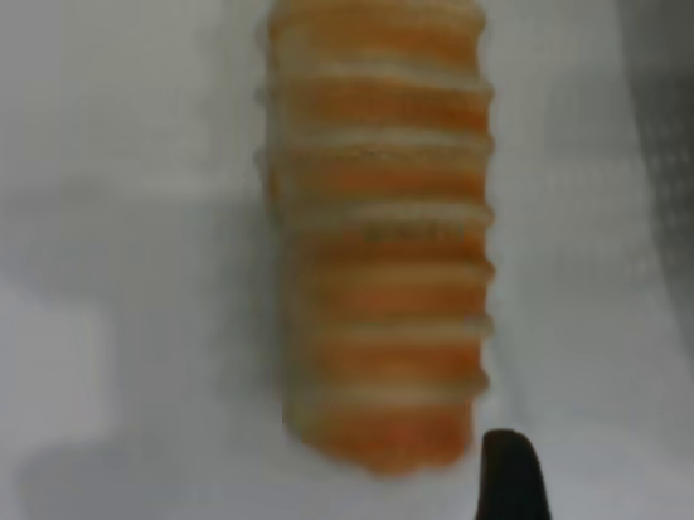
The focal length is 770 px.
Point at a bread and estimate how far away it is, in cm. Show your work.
Position in the image: (381, 241)
Edges: (278, 237), (486, 235)
Size in the image = sqrt((486 - 278)^2 + (237 - 235)^2) = 208 px
True size ≈ 6.1 cm
Distance = focal length * true size / size in the image = 770 * 6.1 / 208 = 22.6 cm
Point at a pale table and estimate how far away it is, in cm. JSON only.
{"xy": [120, 316], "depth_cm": 22.7}
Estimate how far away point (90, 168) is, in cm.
22.4
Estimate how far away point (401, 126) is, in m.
0.211
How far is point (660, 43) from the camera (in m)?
0.274
